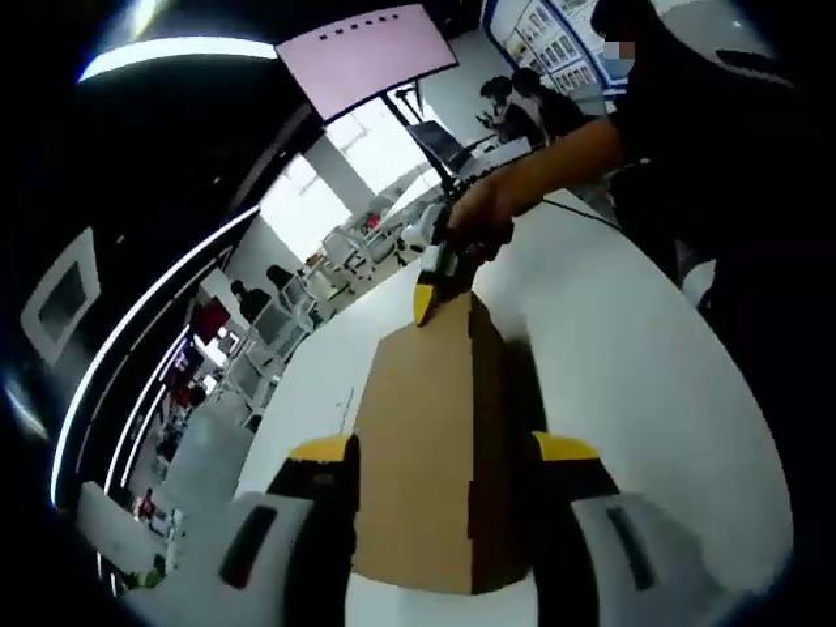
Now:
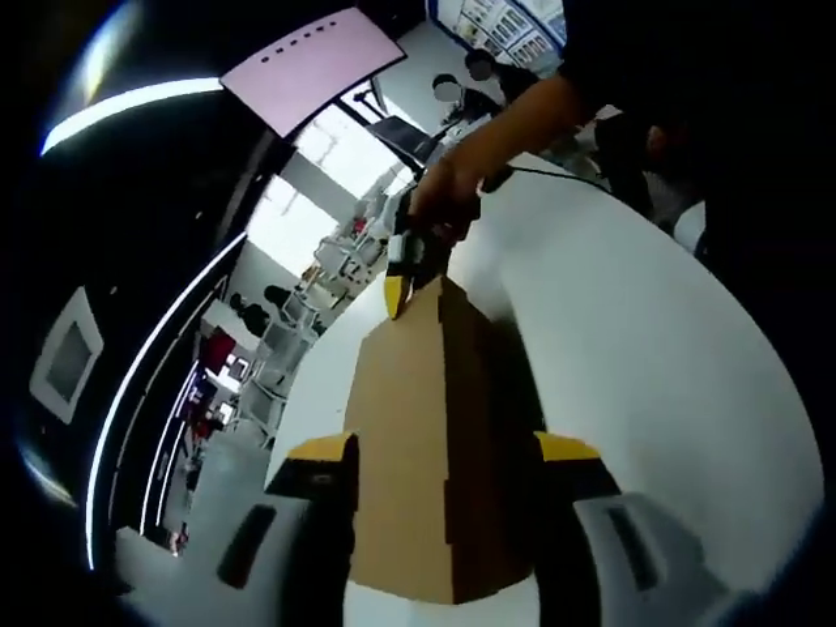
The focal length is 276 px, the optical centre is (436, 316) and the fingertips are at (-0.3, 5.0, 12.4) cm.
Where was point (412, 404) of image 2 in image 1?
[435, 412]
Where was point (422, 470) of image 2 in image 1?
[442, 474]
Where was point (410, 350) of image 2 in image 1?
[433, 359]
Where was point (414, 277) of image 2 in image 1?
[443, 290]
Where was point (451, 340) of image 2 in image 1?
[477, 357]
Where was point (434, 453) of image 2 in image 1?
[456, 459]
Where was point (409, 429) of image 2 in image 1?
[431, 435]
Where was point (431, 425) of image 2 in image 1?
[455, 433]
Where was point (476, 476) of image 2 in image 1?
[487, 481]
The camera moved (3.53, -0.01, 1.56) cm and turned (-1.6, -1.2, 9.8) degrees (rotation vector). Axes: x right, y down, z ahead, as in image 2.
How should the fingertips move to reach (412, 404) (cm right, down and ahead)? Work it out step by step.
In image 1: (435, 412)
Lens distortion: small
Corrected for the turn = (435, 412) rotated by (1.6, 1.2, -9.8) degrees = (456, 402)
Disparity in x = 456 - 412 = 44 px
Pixels from centre = 456 - 436 = 20 px
Depth = (focal length × move right - pixels from centre × move ahead) / disparity = (276 × 3.53 - 20 × 1.56) / 44 = (974.28 - 31.2) / 44 = 943.08 / 44 = 21.4 cm
Right of the camera ≈ -2.0 cm
Down from the camera ≈ 7.0 cm
From the fingertips = (right, down, depth) - fingertips = (-2.0, 7.0, 21.4) - (-0.3, 5.0, 12.4) = (-1.7, 2.0, 9.0) cm
Would the fingertips close on that exact spot? no
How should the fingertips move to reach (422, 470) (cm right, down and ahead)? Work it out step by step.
In image 1: (442, 474)
Lens distortion: too large to triangulate
Estimated depth ≈ 16.0 cm
Right of the camera ≈ -0.9 cm
Down from the camera ≈ 10.0 cm
From the fingertips = (right, down, depth) - fingertips = (-0.9, 10.0, 16.0) - (-0.3, 5.0, 12.4) = (-0.6, 5.0, 3.6) cm
Would the fingertips close on that exact spot? no
